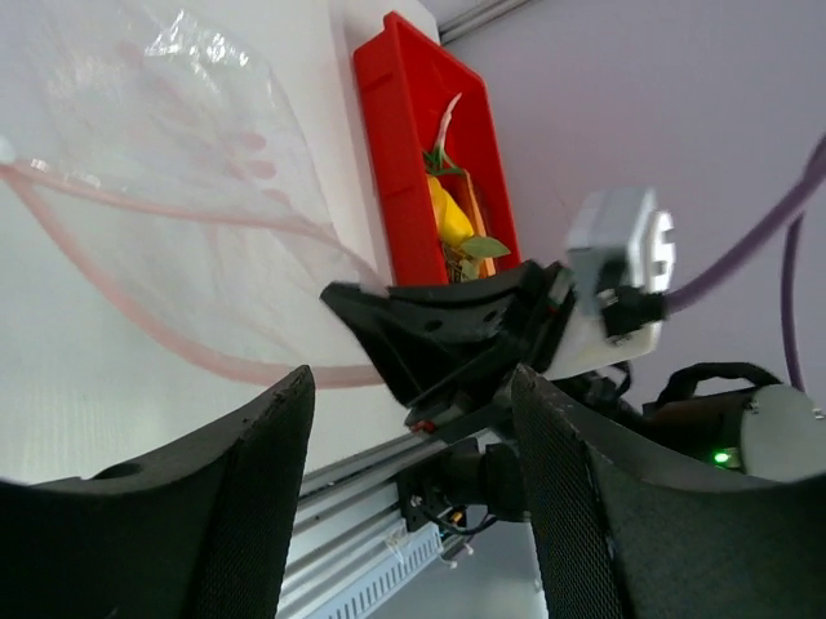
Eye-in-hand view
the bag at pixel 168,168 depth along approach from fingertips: 25 centimeters
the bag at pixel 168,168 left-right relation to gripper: left
